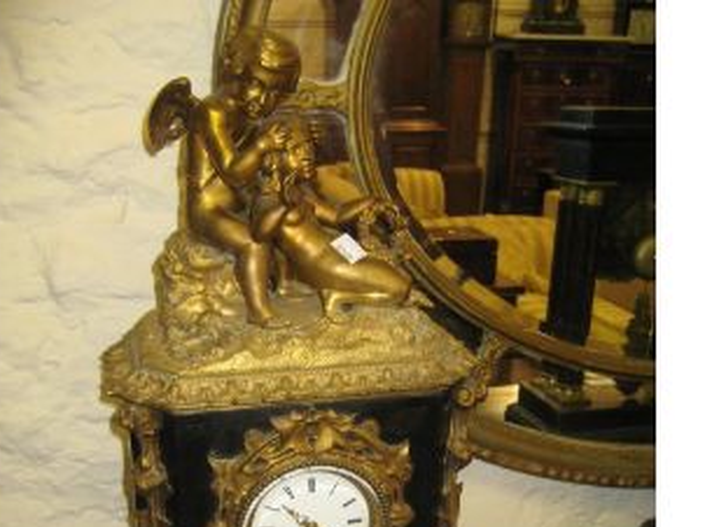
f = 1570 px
Q1. how far away is the gilded cherub figure near (229, 150) from the camera in this shot
(Unit: cm)
A1. 97 centimeters

Q2. How far away does the mantel clock sit from the point where this was shot (cm)?
A2. 97 centimeters

Q3. Pick the farther one: pixel (248, 145) or pixel (526, 339).
A3. pixel (526, 339)

Q4. Please tell me whether pixel (449, 194) or pixel (176, 439) is farther from the camera.
A4. pixel (449, 194)

